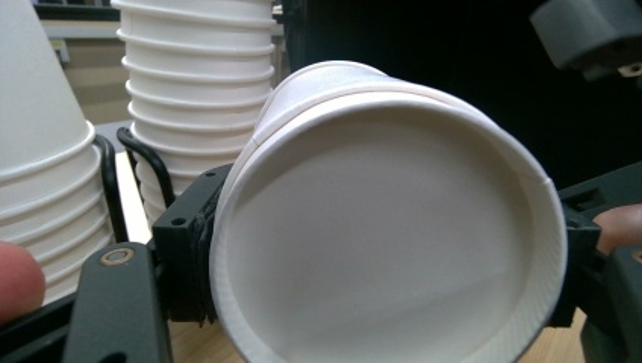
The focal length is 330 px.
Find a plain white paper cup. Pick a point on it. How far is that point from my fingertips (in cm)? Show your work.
Where the fingertips would meet: pixel (348, 203), depth ~ 11.4 cm
Plain white paper cup: pixel (388, 238), depth ~ 7.1 cm
Forward = object depth - fingertip depth = 7.1 - 11.4 = -4.3 cm
Right of the fingertips ~ 0.5 cm
Down from the fingertips ~ 0.5 cm
Distance = sqrt(forward**2 + right**2 + down**2) = sqrt((-4.3)**2 + 0.5**2 + 0.5**2) = 4.4 cm
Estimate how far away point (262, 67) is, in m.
0.19
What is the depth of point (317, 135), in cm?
6.4
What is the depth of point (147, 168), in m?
0.20
